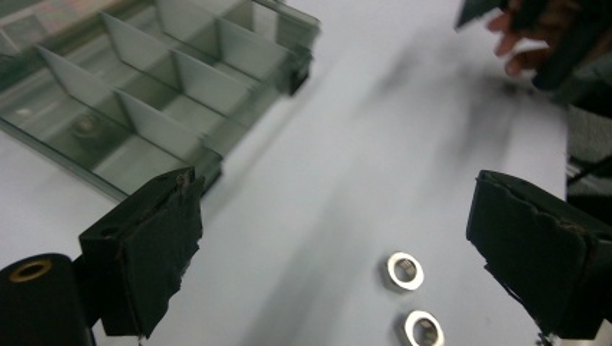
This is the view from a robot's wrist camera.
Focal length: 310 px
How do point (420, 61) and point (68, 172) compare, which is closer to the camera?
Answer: point (68, 172)
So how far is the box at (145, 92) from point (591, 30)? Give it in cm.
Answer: 32.0 cm
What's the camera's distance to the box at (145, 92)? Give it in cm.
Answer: 20.7 cm
